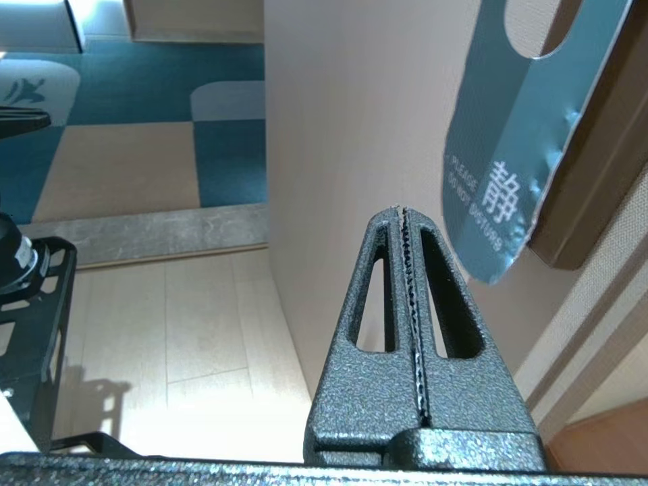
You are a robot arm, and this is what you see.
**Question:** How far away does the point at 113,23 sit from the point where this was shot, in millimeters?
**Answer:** Approx. 2729 millimetres.

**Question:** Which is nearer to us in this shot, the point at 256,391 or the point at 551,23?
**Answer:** The point at 551,23.

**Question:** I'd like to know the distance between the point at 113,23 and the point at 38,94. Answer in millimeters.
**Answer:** Approx. 830 millimetres.

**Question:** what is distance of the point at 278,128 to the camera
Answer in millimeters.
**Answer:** Approx. 982 millimetres.

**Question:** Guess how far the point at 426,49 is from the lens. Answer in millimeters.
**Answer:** Approx. 360 millimetres.

